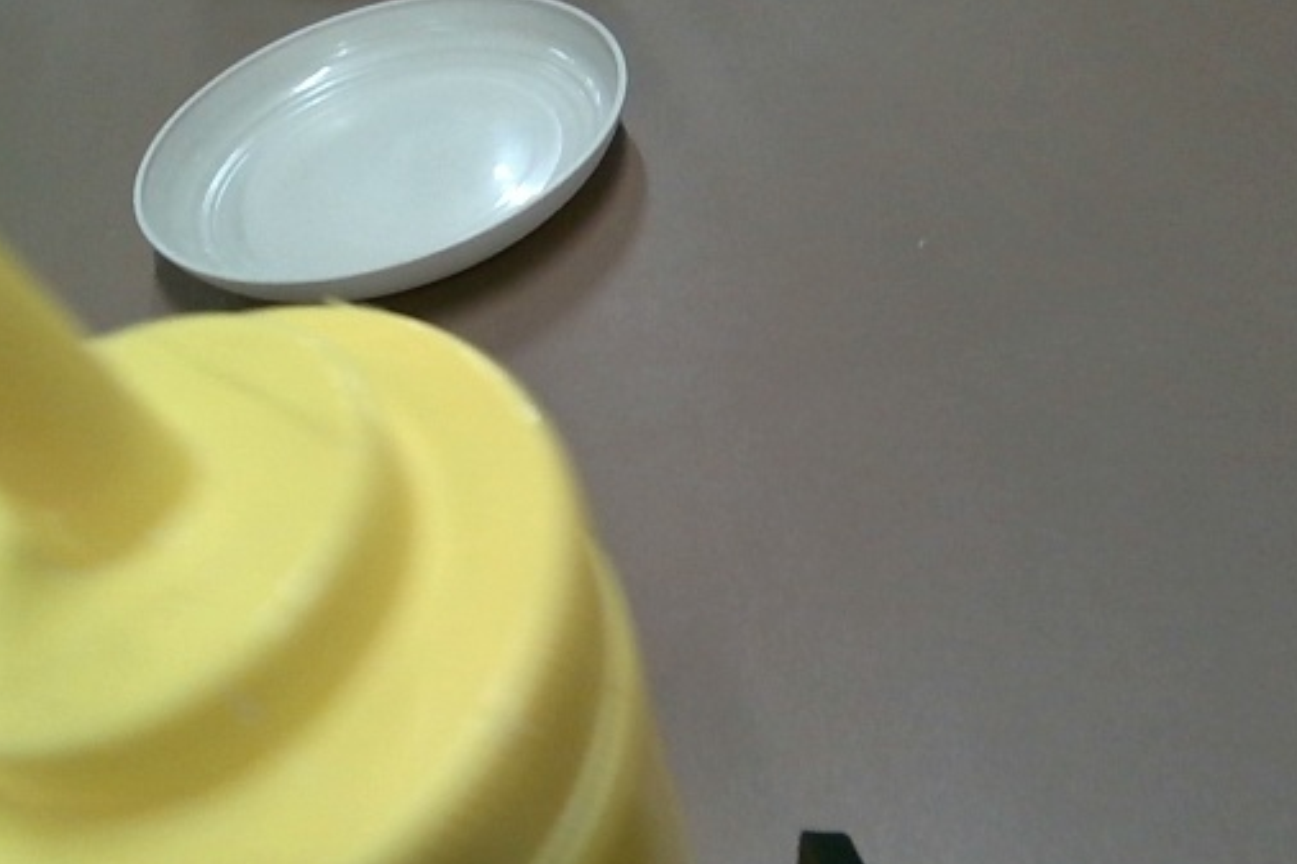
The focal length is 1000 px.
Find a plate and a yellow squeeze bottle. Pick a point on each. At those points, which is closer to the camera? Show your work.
Plate: pixel (401, 139), depth ≈ 41.0 cm
Yellow squeeze bottle: pixel (229, 757), depth ≈ 6.5 cm
Compare the depths: 6.5 < 41.0
Closer: yellow squeeze bottle
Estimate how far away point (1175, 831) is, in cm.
19.8
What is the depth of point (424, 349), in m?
0.088
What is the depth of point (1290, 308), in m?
0.273
